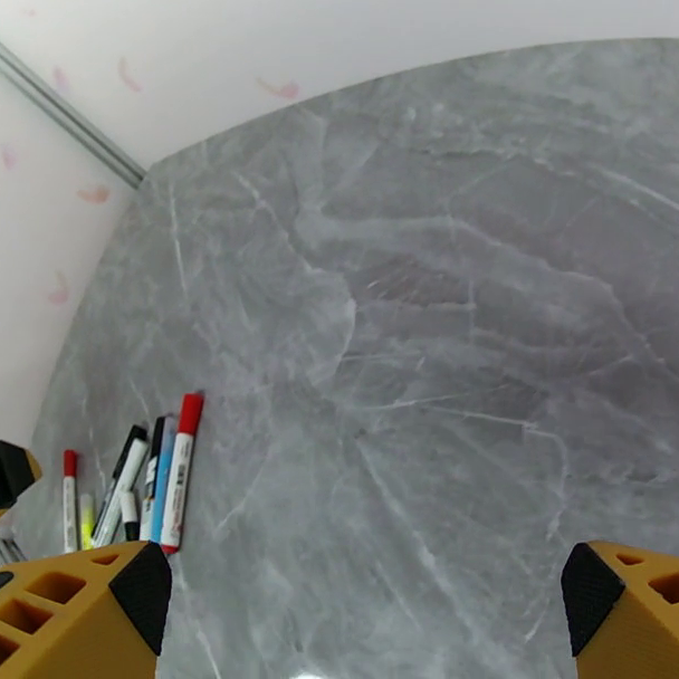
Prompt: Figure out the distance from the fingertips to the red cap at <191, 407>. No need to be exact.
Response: 35 cm

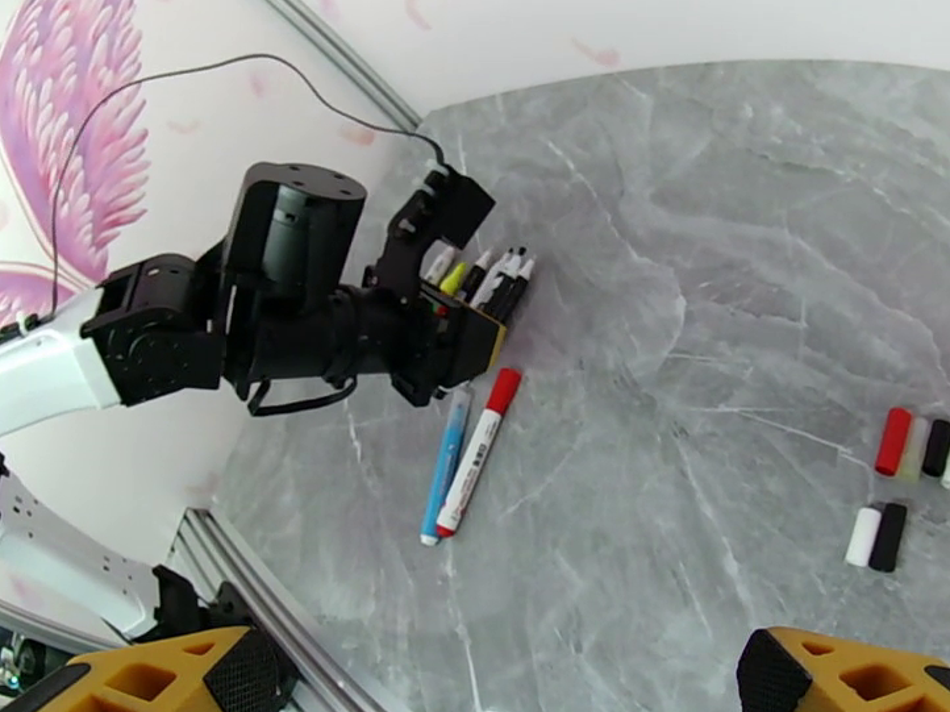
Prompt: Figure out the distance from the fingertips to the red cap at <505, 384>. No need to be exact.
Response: 37 cm

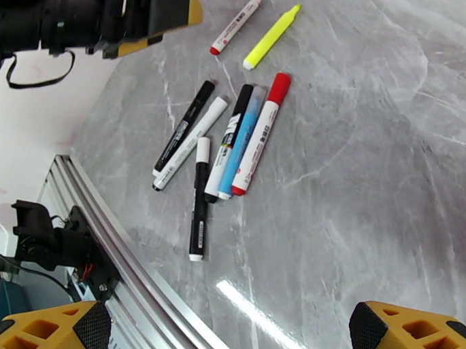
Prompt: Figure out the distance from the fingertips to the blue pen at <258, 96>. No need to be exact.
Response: 27 cm

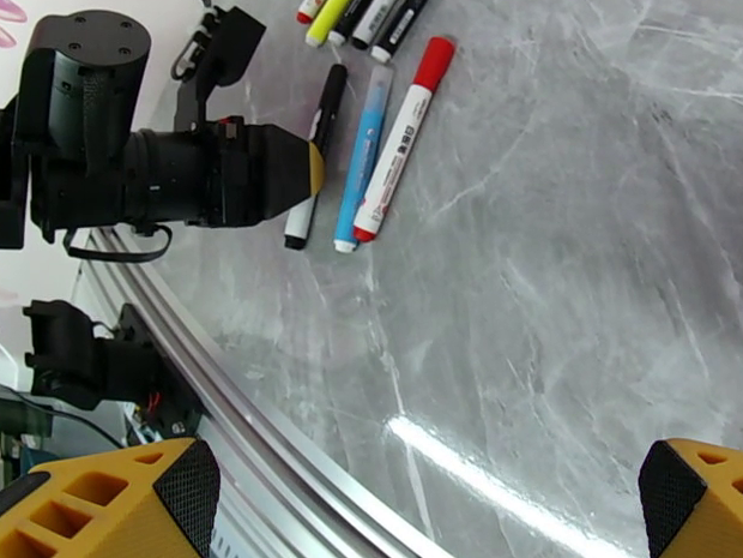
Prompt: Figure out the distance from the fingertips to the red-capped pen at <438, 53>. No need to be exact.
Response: 29 cm

